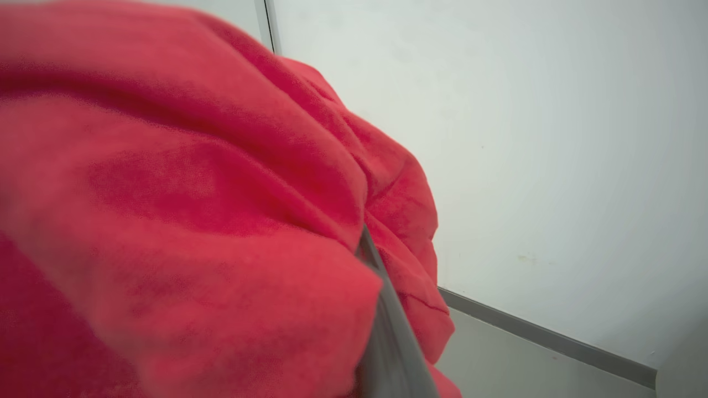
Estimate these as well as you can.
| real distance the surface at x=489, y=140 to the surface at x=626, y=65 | 20.2 centimeters |
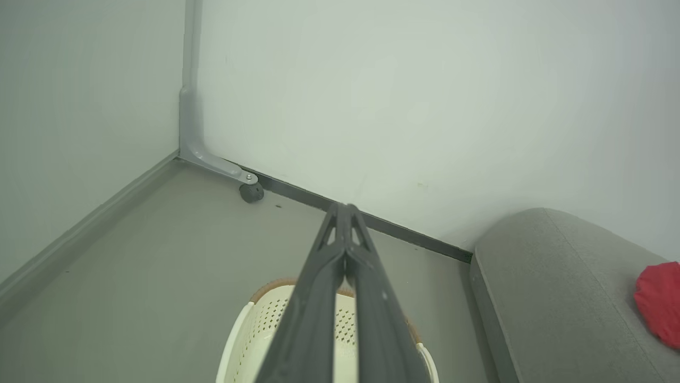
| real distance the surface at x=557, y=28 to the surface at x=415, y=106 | 29.4 centimeters |
